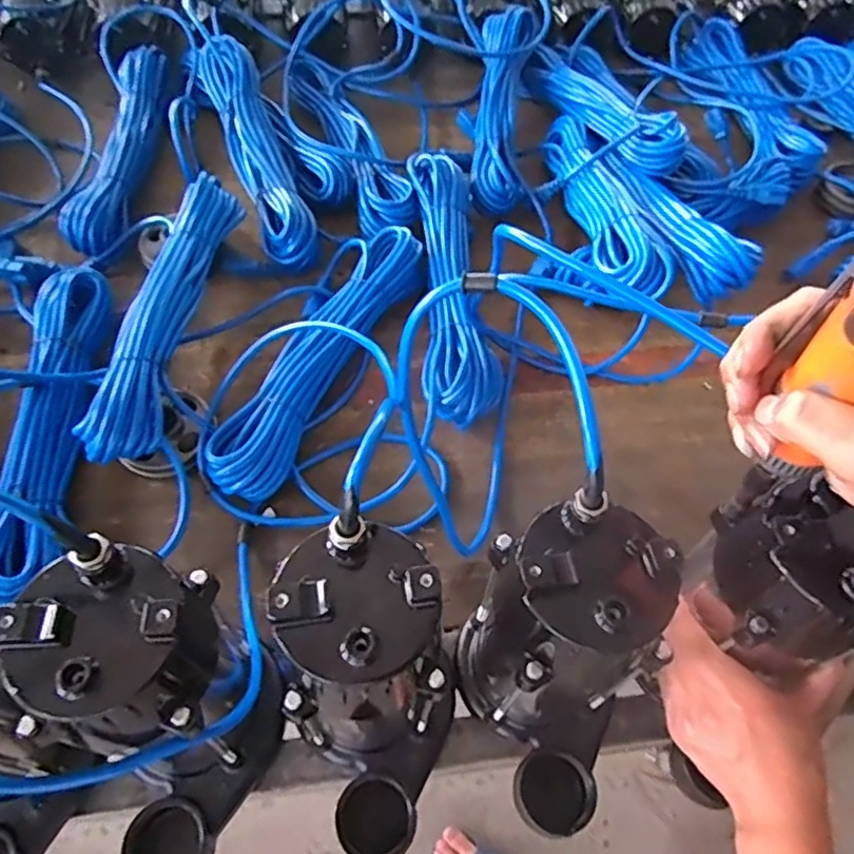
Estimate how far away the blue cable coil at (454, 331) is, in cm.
72.7
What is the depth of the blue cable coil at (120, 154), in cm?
82.0
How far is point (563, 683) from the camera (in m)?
0.362
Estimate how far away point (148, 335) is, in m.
0.631
